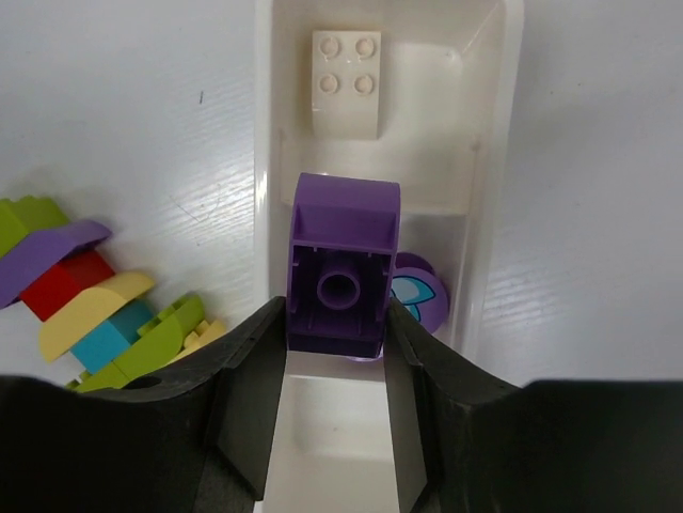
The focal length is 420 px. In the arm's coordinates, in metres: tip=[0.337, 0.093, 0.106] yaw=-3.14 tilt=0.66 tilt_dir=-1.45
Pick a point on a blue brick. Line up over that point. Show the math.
Blue brick: at (114, 336)
Where the gripper would land: (334, 307)
Offset right in the image ≈ -0.127 m
Offset up in the image ≈ -0.041 m
Image right, in the arm's axes = (cos(yaw), sin(yaw)) = (cos(-3.14), sin(-3.14)) = (-1.000, -0.002)
Image up, in the arm's axes = (-sin(yaw), cos(yaw)) = (0.002, -1.000)
Move = offset right × image right + offset up × image up = -0.127 × (-1.000, -0.002) + (-0.041) × (0.002, -1.000) = (0.127, 0.041) m
Goal = tip + move = (0.337, 0.093) + (0.127, 0.041) = (0.464, 0.134) m
Length of the move = √(0.127² + 0.041²) = 0.133 m
Lined up already (within 0.02 m)? 0.133 ≥ 0.02, so no
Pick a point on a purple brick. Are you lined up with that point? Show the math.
Purple brick: at (345, 218)
Where the gripper would land: (334, 307)
Offset right in the image ≈ 0.006 m
Offset up in the image ≈ 0.034 m
Image right, in the arm's axes = (cos(yaw), sin(yaw)) = (cos(-3.14), sin(-3.14)) = (-1.000, -0.002)
Image up, in the arm's axes = (-sin(yaw), cos(yaw)) = (0.002, -1.000)
Move = offset right × image right + offset up × image up = 0.006 × (-1.000, -0.002) + 0.034 × (0.002, -1.000) = (-0.006, -0.034) m
Goal = tip + move = (0.337, 0.093) + (-0.006, -0.034) = (0.331, 0.059) m
Length of the move = √((-0.006)² + (-0.034)²) = 0.035 m
Lined up (within 0.02 m)? 0.035 ≥ 0.02, so no
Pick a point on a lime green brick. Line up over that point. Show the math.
Lime green brick: at (25, 216)
Where the gripper would land: (334, 307)
Offset right in the image ≈ -0.170 m
Offset up in the image ≈ 0.022 m
Image right, in the arm's axes = (cos(yaw), sin(yaw)) = (cos(-3.14), sin(-3.14)) = (-1.000, -0.002)
Image up, in the arm's axes = (-sin(yaw), cos(yaw)) = (0.002, -1.000)
Move = offset right × image right + offset up × image up = -0.170 × (-1.000, -0.002) + 0.022 × (0.002, -1.000) = (0.170, -0.022) m
Goal = tip + move = (0.337, 0.093) + (0.170, -0.022) = (0.507, 0.071) m
Length of the move = √(0.170² + (-0.022)²) = 0.171 m
Lined up already (within 0.02 m)? 0.171 ≥ 0.02, so no
